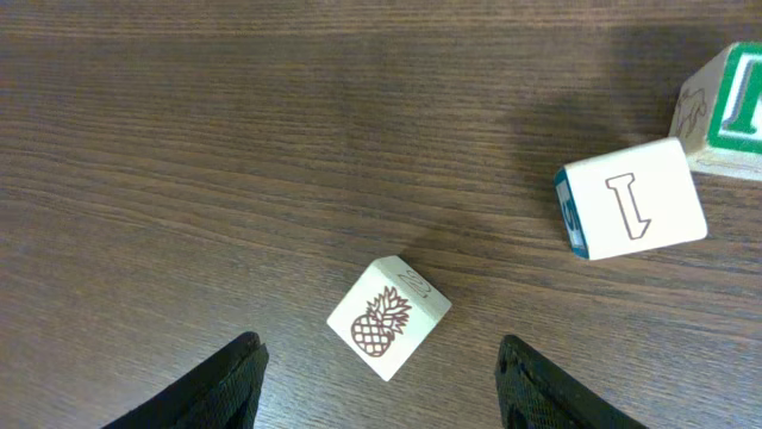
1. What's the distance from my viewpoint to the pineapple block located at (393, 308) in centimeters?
About 13.2 centimeters
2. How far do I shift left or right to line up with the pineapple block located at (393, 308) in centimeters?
Right by 0.5 centimeters
